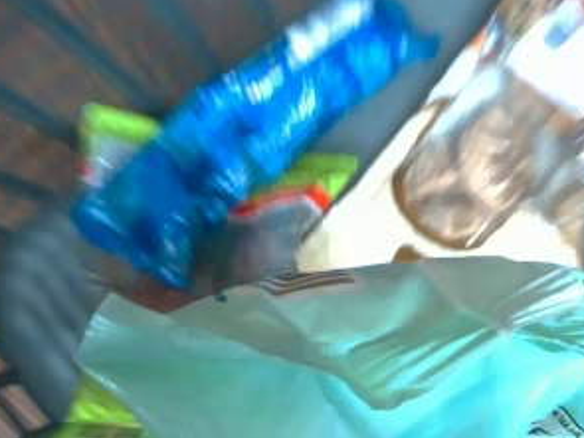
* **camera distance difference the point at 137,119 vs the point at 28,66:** 57 millimetres
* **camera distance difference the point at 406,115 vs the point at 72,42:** 72 millimetres
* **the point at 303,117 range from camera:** 327 millimetres
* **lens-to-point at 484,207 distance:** 311 millimetres
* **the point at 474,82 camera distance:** 323 millimetres
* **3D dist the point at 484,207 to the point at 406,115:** 69 millimetres
